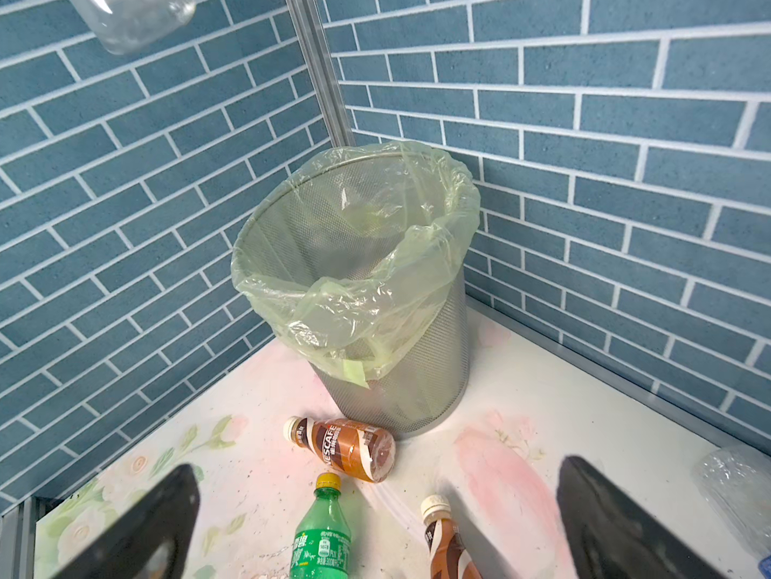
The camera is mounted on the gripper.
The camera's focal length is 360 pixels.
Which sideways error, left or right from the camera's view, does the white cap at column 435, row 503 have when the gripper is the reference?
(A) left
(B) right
(B) right
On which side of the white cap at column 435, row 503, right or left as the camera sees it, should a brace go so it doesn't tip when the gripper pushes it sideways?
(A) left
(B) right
(B) right
